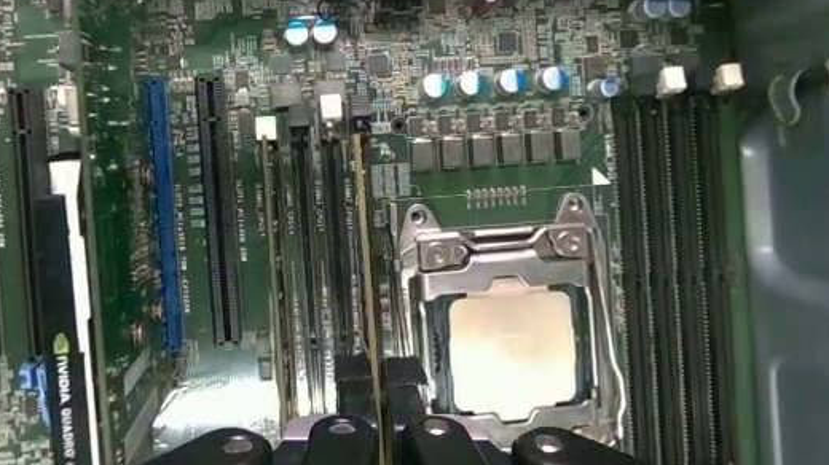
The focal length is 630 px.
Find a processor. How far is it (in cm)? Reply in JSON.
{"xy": [515, 347], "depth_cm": 21.6}
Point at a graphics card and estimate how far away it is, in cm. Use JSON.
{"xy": [70, 357], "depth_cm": 14.6}
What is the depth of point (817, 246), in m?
0.202
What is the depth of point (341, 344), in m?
0.218
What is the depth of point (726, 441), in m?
0.224
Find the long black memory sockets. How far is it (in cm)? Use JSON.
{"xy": [310, 230], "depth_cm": 21.8}
